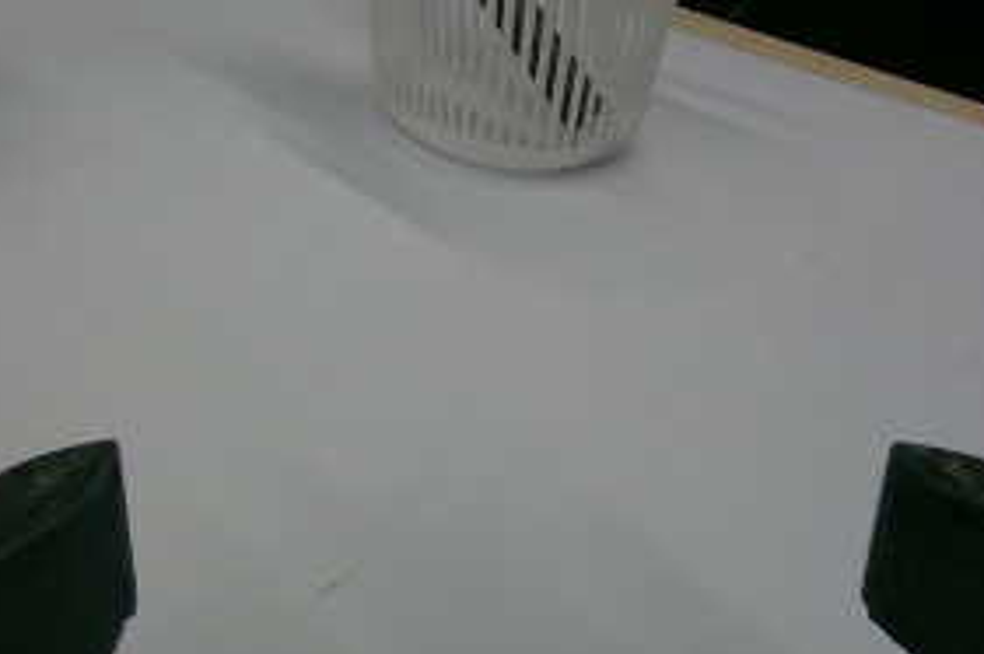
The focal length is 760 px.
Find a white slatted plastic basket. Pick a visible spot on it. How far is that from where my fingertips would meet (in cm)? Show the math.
Where the fingertips would meet: at (493, 463), depth ≈ 11.2 cm
White slatted plastic basket: at (513, 78), depth ≈ 28.6 cm
Ahead = object depth - fingertip depth = 28.6 - 11.2 = 17.4 cm
Right of the fingertips ≈ 2.1 cm
Down from the fingertips ≈ -13.5 cm
Total distance = sqrt(ahead^2 + right^2 + down^2) = sqrt(17.4^2 + 2.1^2 + (-13.5)^2) = 22.1 cm
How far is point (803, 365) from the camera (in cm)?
23.9
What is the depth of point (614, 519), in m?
0.195
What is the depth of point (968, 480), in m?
0.077
